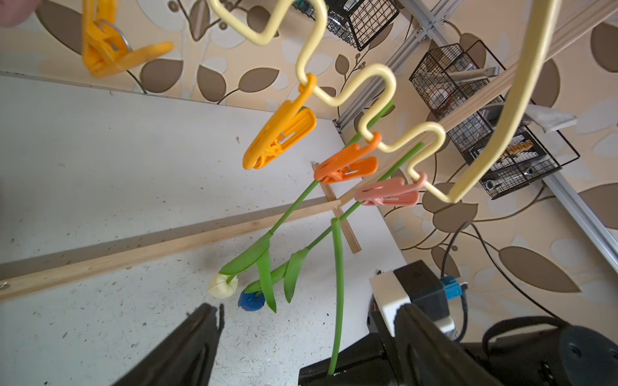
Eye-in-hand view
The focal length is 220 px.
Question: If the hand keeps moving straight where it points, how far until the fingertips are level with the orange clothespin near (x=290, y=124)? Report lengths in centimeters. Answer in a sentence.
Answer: The gripper's remaining advance to be level with the orange clothespin near (x=290, y=124) is 7.8 centimeters.

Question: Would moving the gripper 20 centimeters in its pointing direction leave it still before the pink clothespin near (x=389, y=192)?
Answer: no

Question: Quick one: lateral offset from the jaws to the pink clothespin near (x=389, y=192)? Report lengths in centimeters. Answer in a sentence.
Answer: Centering the tool tip on the pink clothespin near (x=389, y=192) calls for a sideways translation of 6.3 centimeters right.

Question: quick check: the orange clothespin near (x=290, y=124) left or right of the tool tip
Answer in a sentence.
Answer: The side of the gripper that the orange clothespin near (x=290, y=124) is on is the left.

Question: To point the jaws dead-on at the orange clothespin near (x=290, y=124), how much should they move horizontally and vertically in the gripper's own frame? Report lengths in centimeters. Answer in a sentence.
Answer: The in-plane displacement from the gripper axis to the orange clothespin near (x=290, y=124) amounts to 1.1 centimeters left and 6.3 centimeters up.

